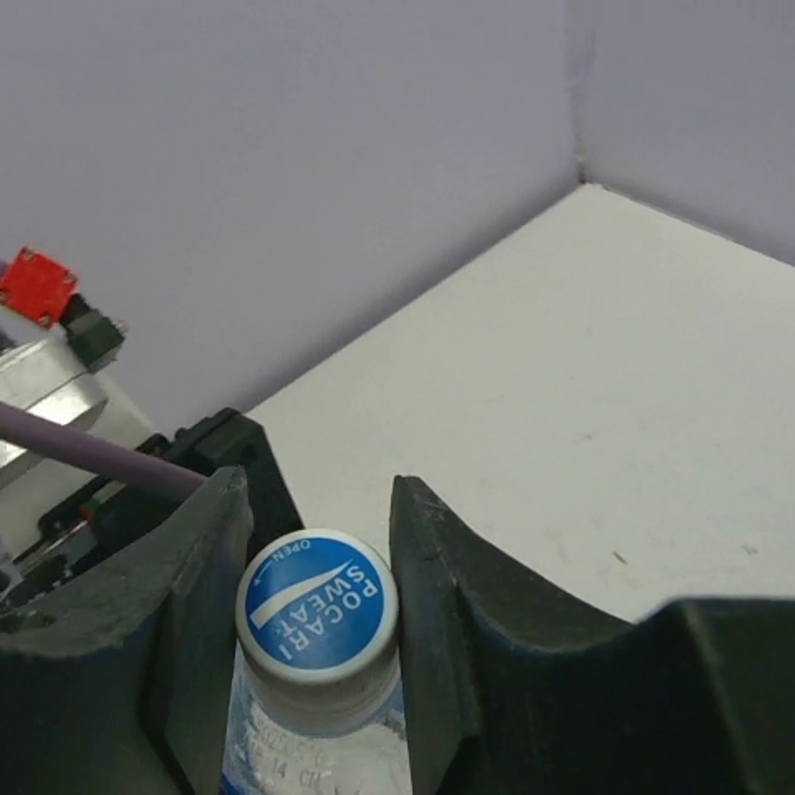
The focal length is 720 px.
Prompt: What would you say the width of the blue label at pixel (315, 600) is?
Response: Approximately 2.4 centimeters.

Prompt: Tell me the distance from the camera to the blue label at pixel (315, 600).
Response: Approximately 12.5 centimeters.

